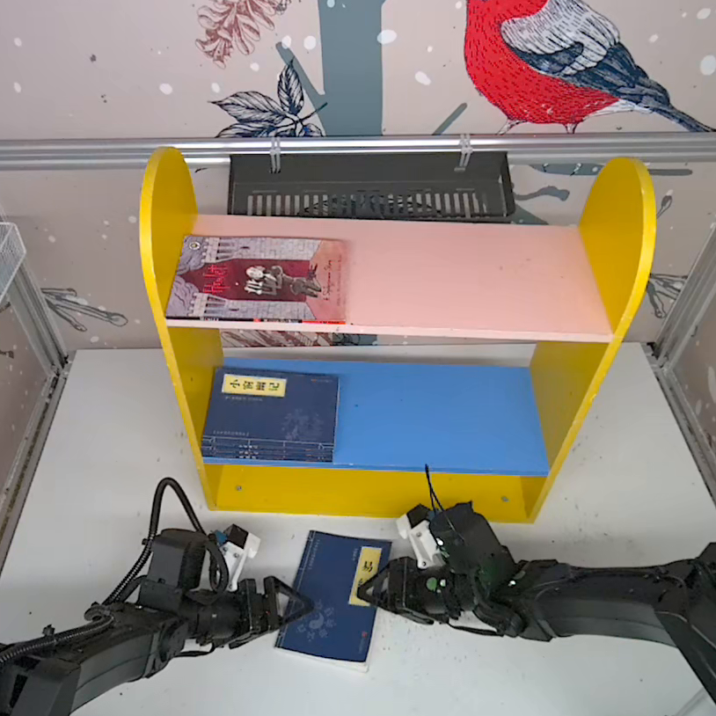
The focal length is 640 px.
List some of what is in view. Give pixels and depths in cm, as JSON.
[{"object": "red illustrated book", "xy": [219, 277], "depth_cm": 73.3}, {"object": "black mesh tray", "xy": [304, 186], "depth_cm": 96.5}]
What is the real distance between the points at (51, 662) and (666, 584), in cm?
48.6
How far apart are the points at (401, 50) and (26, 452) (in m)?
0.901
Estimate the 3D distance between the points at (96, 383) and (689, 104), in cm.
107.7
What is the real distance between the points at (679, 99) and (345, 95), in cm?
47.4
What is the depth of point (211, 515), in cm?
100.1
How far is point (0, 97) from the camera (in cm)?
90.5
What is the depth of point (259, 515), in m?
0.996
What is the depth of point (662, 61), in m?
0.880
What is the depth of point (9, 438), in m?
1.155
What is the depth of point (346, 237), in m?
0.780
